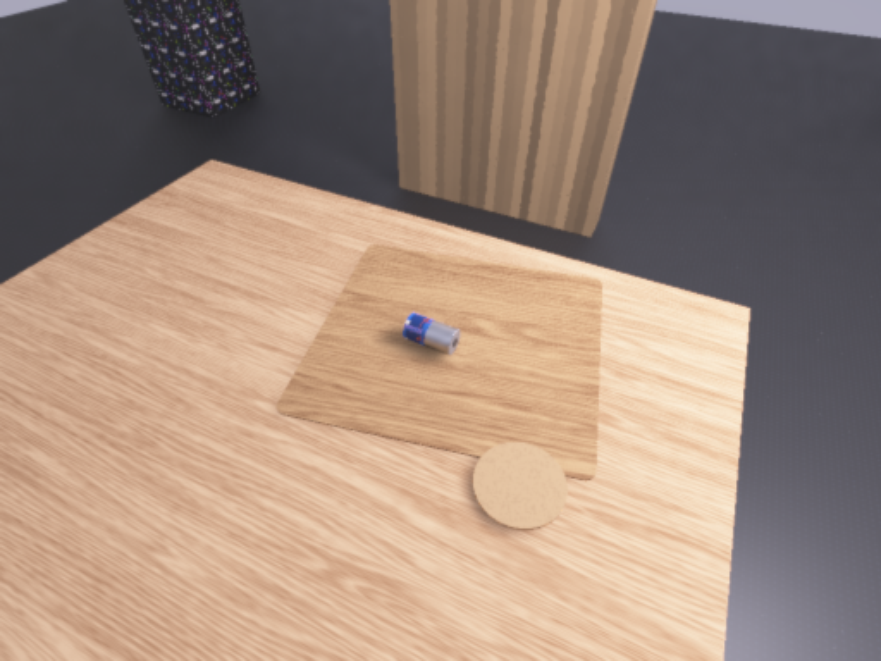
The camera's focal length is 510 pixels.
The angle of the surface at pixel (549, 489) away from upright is 90 degrees.
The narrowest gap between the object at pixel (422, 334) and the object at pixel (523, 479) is 12.7 centimetres.
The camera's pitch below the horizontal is 45 degrees.
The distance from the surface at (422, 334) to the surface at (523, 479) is 20.1 centimetres.
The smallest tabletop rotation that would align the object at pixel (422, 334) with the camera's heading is 63 degrees.
